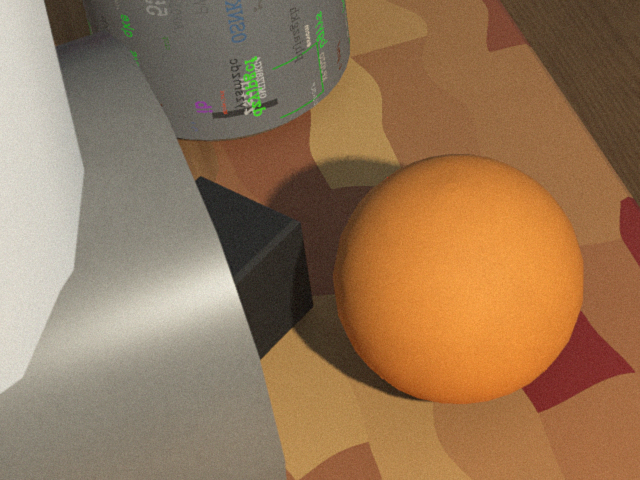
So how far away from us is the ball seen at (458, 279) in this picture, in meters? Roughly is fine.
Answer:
0.46
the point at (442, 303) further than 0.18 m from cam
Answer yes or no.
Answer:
Yes
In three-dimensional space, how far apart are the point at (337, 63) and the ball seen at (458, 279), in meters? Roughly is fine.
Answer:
0.15
